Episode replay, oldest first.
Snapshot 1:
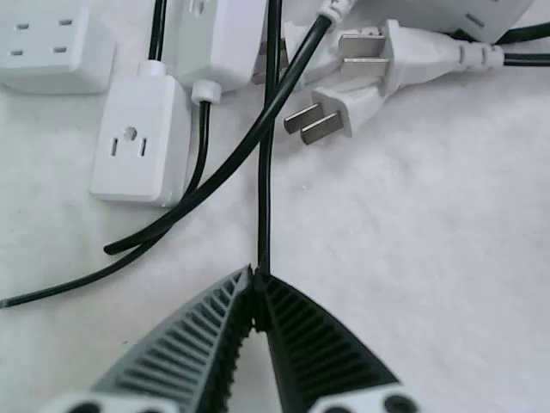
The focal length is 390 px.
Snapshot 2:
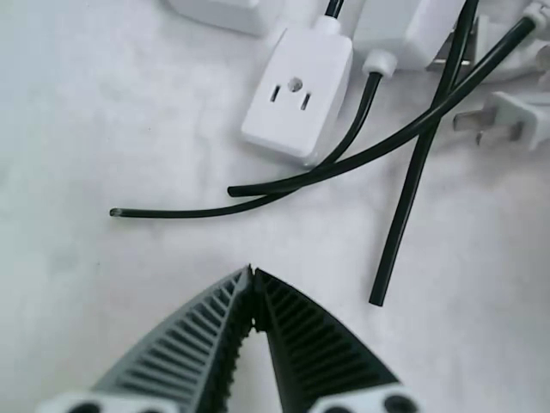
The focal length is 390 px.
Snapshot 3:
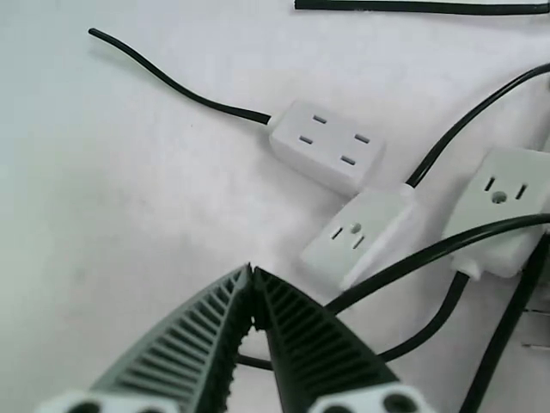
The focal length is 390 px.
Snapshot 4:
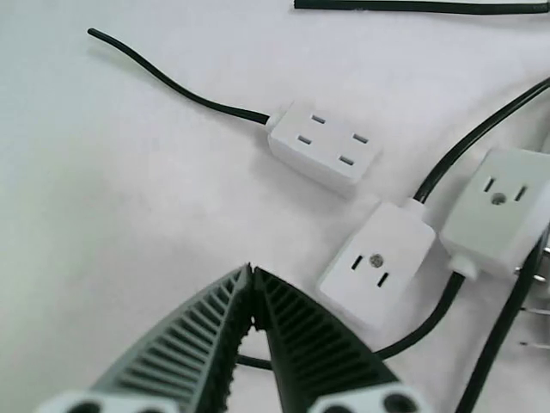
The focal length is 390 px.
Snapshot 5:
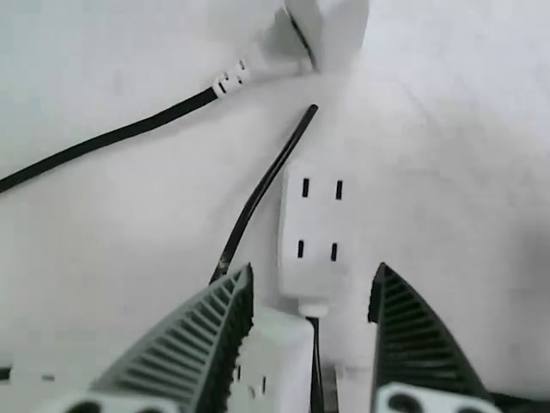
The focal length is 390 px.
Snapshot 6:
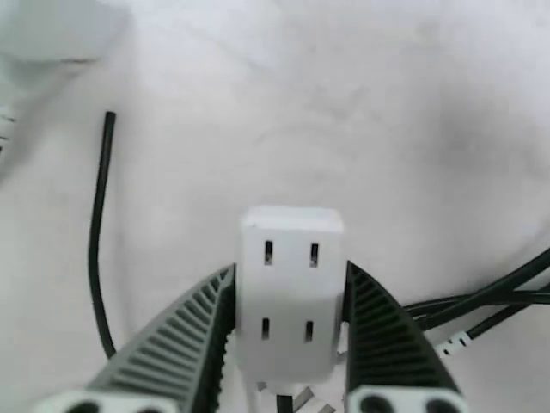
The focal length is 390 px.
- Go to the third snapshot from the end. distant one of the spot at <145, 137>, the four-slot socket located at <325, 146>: the spot at <145, 137>
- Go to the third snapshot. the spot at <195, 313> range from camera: 106 millimetres
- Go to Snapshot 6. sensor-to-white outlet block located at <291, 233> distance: 100 millimetres
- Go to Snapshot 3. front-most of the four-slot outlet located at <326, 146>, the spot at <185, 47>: the four-slot outlet located at <326, 146>
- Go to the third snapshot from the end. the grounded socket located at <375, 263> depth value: 141 millimetres
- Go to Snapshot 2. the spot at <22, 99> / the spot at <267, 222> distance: 119 millimetres
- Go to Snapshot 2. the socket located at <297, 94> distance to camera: 124 millimetres
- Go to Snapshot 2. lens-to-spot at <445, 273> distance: 123 millimetres
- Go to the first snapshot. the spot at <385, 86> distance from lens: 119 millimetres
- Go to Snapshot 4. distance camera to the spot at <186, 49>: 194 millimetres
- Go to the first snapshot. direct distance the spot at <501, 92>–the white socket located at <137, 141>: 118 millimetres
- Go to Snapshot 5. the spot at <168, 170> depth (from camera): 147 millimetres
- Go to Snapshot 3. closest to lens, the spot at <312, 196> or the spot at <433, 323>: the spot at <433, 323>
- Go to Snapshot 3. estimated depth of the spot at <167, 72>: 193 millimetres
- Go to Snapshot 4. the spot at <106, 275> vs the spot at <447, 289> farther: the spot at <106, 275>
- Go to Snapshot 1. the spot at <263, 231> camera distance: 123 millimetres
